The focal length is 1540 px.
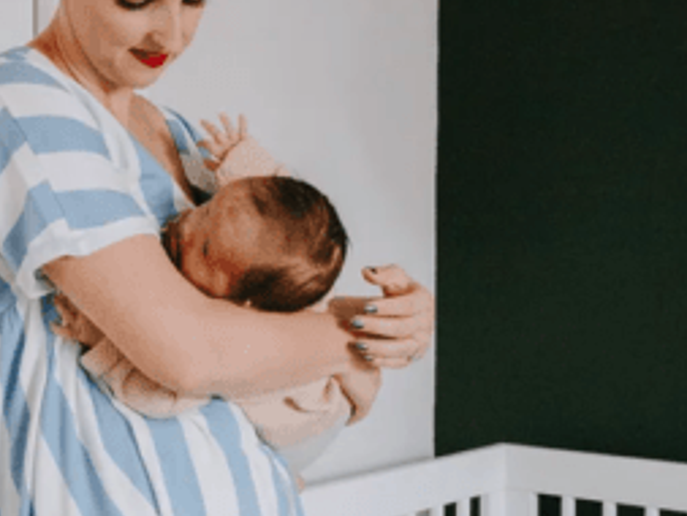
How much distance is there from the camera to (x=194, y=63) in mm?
1977

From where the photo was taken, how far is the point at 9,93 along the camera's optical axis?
106cm

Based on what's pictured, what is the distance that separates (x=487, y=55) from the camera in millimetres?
2413

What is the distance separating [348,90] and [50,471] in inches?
49.4

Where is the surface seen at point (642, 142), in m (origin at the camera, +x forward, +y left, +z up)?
(2.26, -0.44, 0.17)

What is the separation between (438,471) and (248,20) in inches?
26.5

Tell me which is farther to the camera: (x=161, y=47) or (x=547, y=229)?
(x=547, y=229)

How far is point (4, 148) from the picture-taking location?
1047 mm

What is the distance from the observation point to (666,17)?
222cm

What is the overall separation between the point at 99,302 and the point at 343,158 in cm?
125

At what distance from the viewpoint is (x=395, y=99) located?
7.79ft

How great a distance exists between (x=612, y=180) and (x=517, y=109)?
20 centimetres

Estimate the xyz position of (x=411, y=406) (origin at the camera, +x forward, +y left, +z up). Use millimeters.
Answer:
(2432, -107, -232)

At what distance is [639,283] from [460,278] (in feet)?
1.02

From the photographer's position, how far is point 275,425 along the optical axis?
1.21 metres

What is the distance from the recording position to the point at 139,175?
45.4 inches

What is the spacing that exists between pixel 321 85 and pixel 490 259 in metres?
0.42

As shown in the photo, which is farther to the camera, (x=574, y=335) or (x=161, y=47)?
(x=574, y=335)

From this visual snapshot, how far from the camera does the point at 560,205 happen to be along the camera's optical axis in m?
2.34

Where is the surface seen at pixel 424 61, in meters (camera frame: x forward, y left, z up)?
(2.44, -0.13, 0.31)

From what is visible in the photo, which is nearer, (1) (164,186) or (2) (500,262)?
(1) (164,186)
